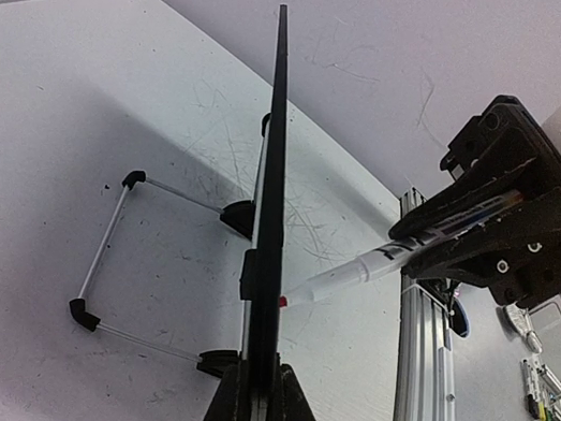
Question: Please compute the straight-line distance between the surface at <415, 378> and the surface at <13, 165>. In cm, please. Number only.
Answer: 47.5

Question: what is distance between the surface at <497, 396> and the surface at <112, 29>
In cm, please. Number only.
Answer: 86.7

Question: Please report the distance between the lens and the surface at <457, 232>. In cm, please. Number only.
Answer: 12.8

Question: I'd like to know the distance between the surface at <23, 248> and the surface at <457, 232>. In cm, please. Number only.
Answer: 27.0

